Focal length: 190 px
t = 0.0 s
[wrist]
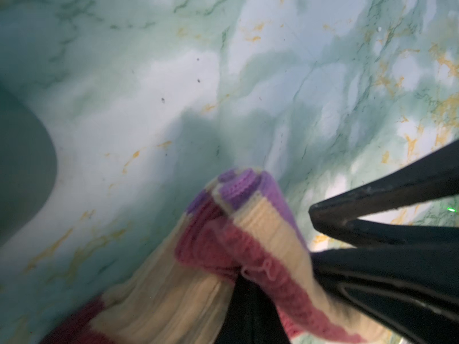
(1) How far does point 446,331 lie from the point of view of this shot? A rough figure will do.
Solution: Roughly 6 centimetres.
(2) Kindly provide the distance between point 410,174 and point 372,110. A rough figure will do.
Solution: Roughly 8 centimetres.
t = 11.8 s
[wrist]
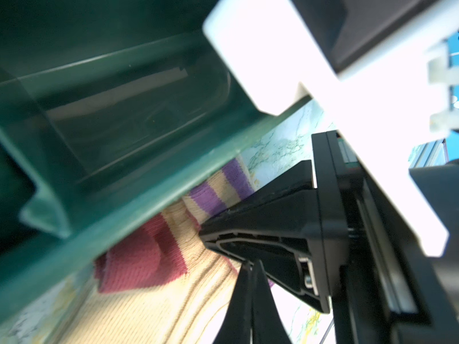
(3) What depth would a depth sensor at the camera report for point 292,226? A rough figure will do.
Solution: Roughly 7 centimetres.
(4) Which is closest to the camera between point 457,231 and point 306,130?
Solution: Point 457,231.
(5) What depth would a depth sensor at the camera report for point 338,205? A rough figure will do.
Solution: Roughly 7 centimetres.
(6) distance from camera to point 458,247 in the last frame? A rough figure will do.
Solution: Roughly 6 centimetres.
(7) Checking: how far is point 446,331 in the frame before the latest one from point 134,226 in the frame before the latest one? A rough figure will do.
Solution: Roughly 12 centimetres.
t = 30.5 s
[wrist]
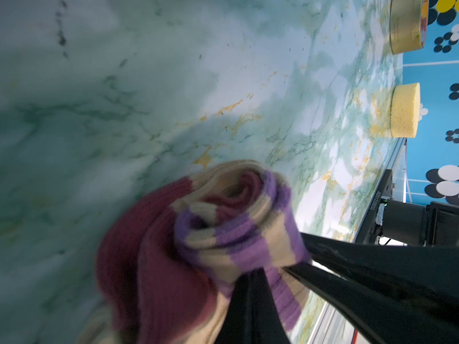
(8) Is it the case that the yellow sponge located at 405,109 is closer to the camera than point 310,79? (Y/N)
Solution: N.
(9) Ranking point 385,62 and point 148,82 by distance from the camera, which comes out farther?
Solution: Point 385,62.
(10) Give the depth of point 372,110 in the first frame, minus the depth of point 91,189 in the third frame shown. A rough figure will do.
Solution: 5 centimetres.
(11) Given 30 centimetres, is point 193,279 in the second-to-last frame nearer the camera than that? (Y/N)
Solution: Y.
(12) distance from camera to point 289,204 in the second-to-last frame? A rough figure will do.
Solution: Roughly 8 centimetres.
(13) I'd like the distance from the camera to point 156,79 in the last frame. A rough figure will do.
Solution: Roughly 8 centimetres.
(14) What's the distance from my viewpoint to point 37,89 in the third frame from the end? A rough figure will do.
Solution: Roughly 7 centimetres.
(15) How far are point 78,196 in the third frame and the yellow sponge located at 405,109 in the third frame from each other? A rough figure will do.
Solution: Roughly 47 centimetres.
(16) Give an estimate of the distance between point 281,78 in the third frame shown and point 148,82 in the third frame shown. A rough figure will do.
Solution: Roughly 9 centimetres.
